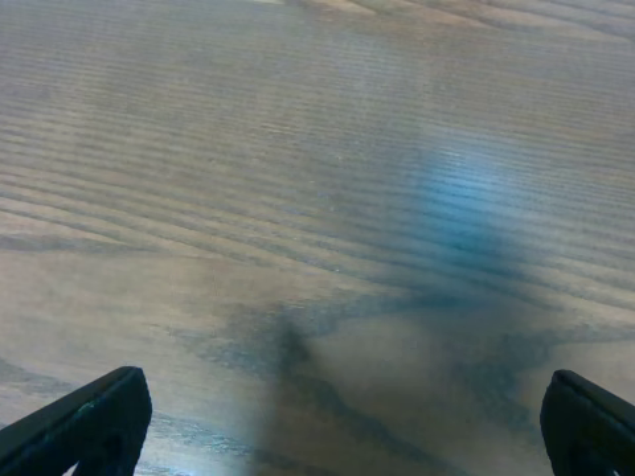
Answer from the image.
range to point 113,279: 20cm
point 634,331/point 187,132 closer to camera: point 634,331
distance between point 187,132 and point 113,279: 9cm
